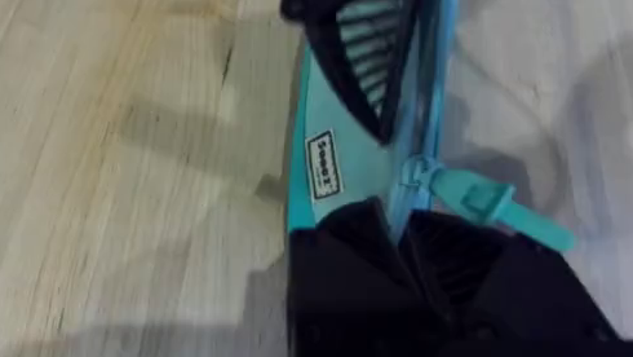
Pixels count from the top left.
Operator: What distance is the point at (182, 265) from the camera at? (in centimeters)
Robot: It's roughly 24.5cm from the lens.
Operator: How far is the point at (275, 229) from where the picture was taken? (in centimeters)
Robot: Maybe 26.2cm.
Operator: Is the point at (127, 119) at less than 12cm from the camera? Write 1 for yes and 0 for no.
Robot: 0
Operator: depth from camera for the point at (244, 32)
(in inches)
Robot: It's roughly 12.2in from the lens.
